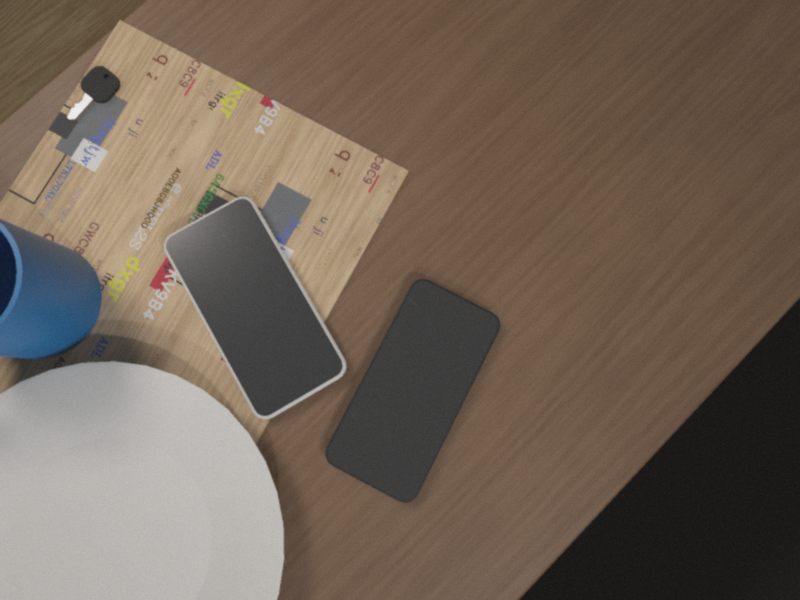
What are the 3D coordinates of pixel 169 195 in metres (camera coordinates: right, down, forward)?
(-0.172, -0.078, 0.459)

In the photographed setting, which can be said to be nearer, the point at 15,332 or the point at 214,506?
the point at 15,332

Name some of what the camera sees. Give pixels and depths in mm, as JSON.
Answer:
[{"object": "phone", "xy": [413, 390], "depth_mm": 436}]

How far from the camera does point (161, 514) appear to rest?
0.424 m

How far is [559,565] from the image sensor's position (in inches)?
40.70

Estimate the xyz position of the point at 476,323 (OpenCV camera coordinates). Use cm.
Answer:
(5.5, 1.7, 44.3)

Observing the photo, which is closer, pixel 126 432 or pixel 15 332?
pixel 15 332

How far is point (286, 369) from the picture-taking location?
43.5cm

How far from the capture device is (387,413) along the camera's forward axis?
433mm

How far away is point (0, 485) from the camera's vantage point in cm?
42.1

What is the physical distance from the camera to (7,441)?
421mm

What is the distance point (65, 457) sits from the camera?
16.87 inches

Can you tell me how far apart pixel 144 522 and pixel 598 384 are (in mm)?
333

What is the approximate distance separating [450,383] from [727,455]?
651mm

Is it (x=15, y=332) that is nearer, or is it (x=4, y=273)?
(x=15, y=332)

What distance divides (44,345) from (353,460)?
21.9cm

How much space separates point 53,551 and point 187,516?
0.093 metres

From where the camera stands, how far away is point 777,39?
1.594 feet
